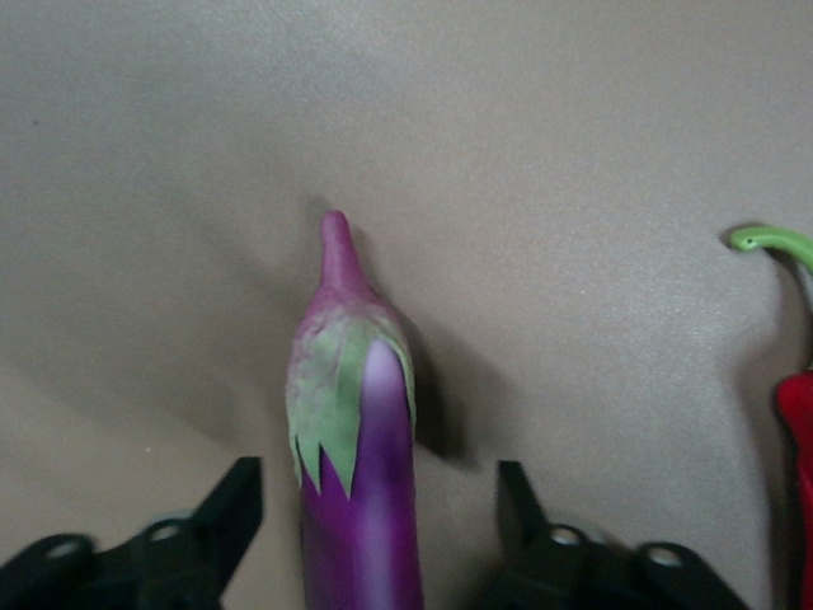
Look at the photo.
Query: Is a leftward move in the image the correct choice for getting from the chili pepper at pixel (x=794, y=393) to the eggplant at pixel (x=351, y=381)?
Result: yes
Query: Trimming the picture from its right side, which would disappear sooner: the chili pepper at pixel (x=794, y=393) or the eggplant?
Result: the chili pepper
